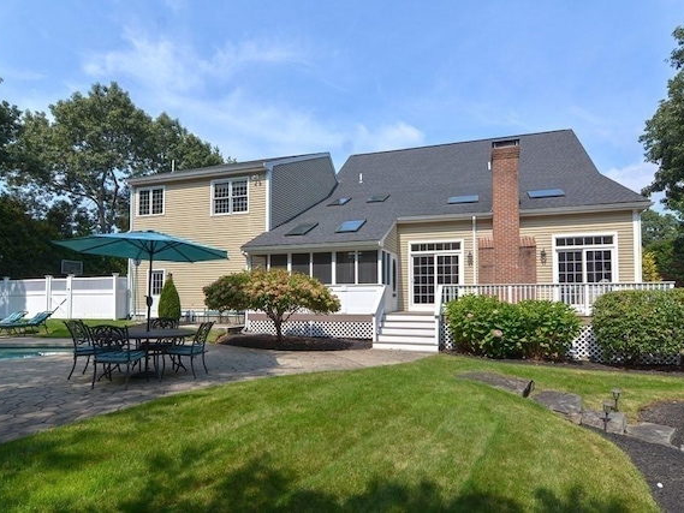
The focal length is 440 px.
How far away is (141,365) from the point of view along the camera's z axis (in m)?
8.65

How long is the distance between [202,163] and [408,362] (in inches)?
1192

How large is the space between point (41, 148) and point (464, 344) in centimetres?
3389

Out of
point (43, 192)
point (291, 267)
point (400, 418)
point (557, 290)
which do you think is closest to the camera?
point (400, 418)

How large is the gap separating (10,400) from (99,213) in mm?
33300

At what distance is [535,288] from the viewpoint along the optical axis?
11.5m

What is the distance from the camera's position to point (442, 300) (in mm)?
12404

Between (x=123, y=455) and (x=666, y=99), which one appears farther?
(x=666, y=99)

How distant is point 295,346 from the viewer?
471 inches

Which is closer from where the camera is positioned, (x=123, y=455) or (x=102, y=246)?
(x=123, y=455)

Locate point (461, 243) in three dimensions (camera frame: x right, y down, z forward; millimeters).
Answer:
(4108, -457, 14973)

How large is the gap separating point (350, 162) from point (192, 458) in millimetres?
19883

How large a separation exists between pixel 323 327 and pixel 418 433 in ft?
30.7

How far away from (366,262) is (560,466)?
424 inches

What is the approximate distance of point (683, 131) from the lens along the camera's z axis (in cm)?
1748

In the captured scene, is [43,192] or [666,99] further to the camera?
[43,192]

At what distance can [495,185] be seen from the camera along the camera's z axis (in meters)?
14.1

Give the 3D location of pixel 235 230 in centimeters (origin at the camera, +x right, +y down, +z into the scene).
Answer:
(-435, -108, 1797)

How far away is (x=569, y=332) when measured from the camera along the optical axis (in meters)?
9.89

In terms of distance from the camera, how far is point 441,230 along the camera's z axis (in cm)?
1532

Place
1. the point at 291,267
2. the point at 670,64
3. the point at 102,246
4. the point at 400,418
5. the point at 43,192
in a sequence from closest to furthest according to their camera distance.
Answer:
the point at 400,418 → the point at 102,246 → the point at 291,267 → the point at 670,64 → the point at 43,192

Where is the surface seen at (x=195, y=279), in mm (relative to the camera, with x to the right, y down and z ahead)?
(-6098, 950, 18420)

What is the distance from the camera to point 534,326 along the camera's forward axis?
10.1 metres
